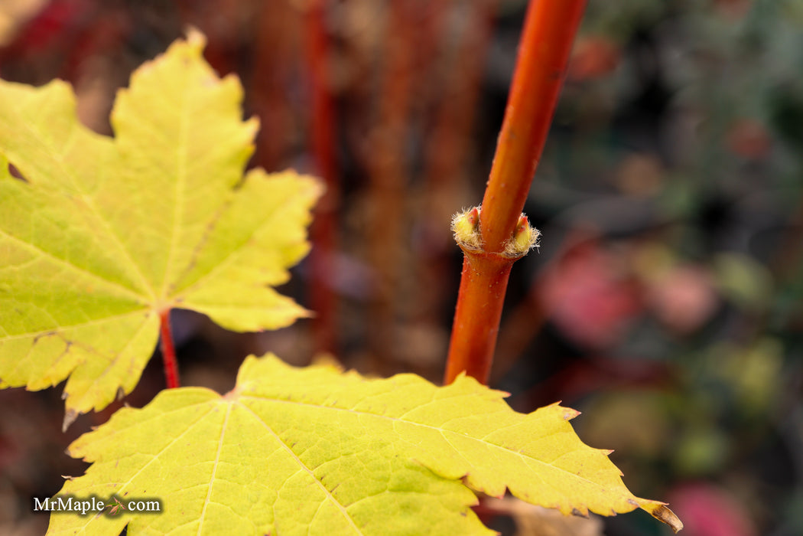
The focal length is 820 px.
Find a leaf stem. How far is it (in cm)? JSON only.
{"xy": [167, 350], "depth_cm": 12.2}
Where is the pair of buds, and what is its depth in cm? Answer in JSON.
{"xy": [476, 236], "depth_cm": 9.8}
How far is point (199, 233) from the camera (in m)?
0.130
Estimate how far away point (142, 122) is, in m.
0.129
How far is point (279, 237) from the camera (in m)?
0.132
